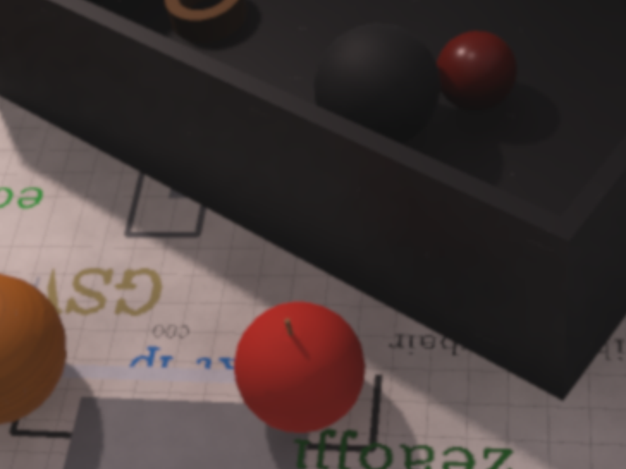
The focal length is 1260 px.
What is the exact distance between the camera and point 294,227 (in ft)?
2.083

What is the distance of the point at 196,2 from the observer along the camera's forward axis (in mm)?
789

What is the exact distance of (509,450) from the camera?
57.5 cm

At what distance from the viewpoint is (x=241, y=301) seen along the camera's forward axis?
0.645 m

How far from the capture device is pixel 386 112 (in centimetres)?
64.7

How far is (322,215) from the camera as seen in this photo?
0.607 meters

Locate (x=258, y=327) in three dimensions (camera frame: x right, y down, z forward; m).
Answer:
(-0.025, 0.042, 0.570)

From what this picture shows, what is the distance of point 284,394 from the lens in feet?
1.821

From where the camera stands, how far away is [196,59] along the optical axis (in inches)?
23.06

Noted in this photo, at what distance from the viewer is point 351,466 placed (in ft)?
1.902
